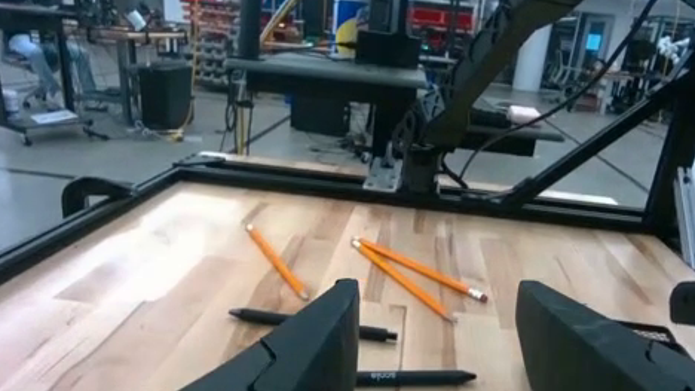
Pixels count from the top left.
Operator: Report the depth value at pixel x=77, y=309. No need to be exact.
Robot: 44 cm
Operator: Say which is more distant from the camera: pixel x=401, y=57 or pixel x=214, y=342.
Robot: pixel x=401, y=57
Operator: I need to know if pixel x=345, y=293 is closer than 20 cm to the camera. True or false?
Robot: true
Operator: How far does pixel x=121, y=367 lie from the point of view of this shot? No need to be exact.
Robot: 37 cm
